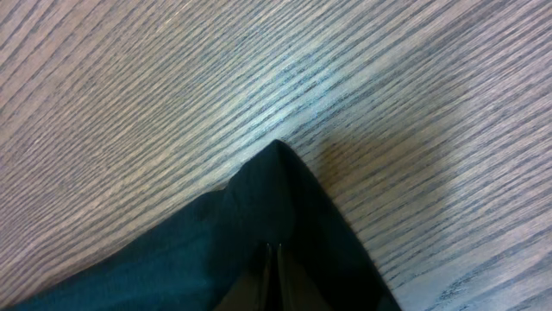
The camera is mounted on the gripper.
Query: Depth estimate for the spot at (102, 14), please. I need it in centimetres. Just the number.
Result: 15.0
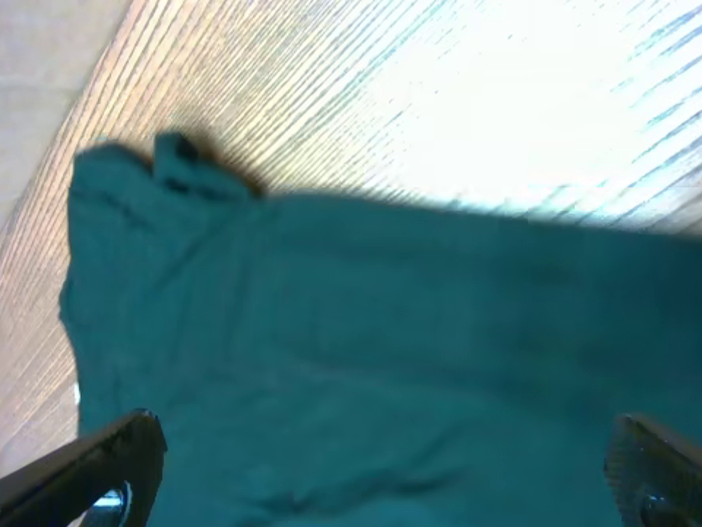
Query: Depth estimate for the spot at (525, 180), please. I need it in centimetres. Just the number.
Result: 23.8
